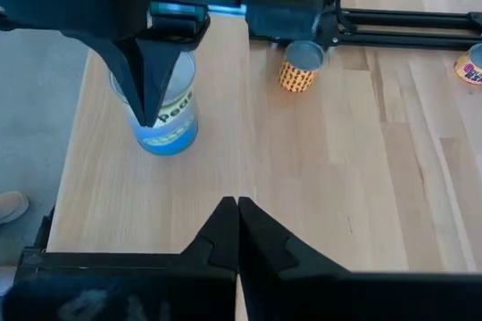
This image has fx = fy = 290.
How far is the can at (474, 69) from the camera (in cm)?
49.8
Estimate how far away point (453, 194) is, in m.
0.439
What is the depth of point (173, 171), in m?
0.293
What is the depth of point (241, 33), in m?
0.364
